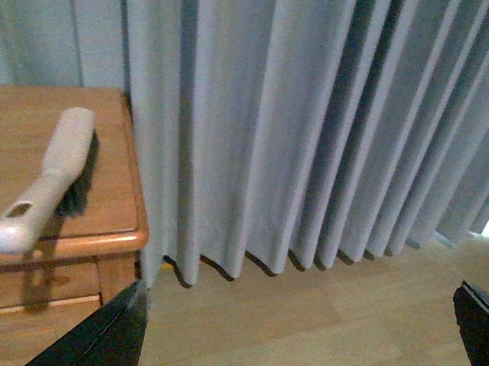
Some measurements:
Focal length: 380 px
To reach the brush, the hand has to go left.
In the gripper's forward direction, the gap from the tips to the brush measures 0.192 meters.
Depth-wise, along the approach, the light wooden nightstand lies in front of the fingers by 0.219 meters.
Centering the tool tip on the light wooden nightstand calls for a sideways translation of 0.267 meters left.
